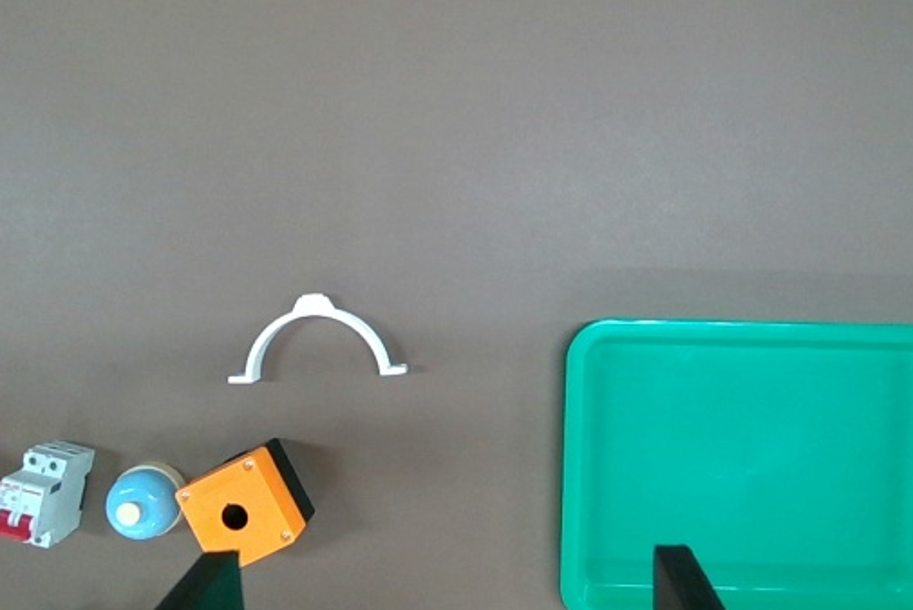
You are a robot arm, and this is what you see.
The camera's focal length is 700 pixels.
> What's the range from the camera to the green tray? Reply in plain English.
The estimated depth of the green tray from the camera is 23.8 in.
> What's the range from the camera to the breaker seen at (42,496)? Reply in plain English.
The estimated depth of the breaker seen at (42,496) from the camera is 21.9 in.
> Planning a pinch grasp on the breaker seen at (42,496): how wide is it? Reply in plain English.
A gripper closing on the breaker seen at (42,496) needs an opening of about 2.7 in.
